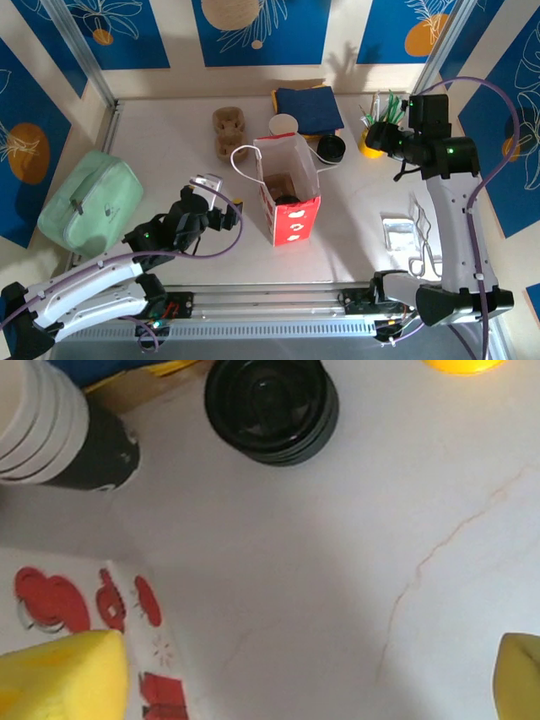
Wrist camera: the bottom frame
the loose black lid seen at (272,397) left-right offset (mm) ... 28 left
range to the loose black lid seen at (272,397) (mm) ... 403
